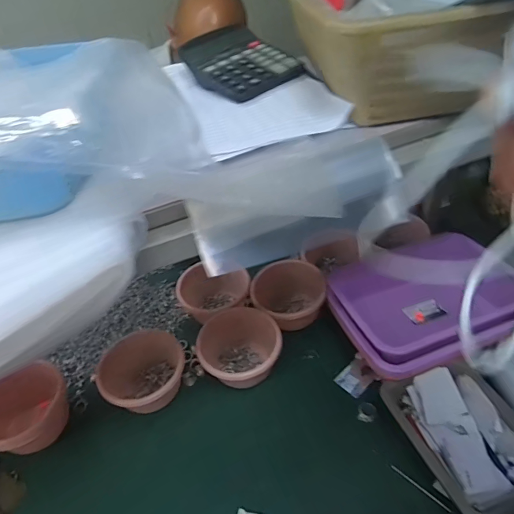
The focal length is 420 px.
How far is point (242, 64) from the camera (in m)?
0.542
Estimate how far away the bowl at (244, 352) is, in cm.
78.4
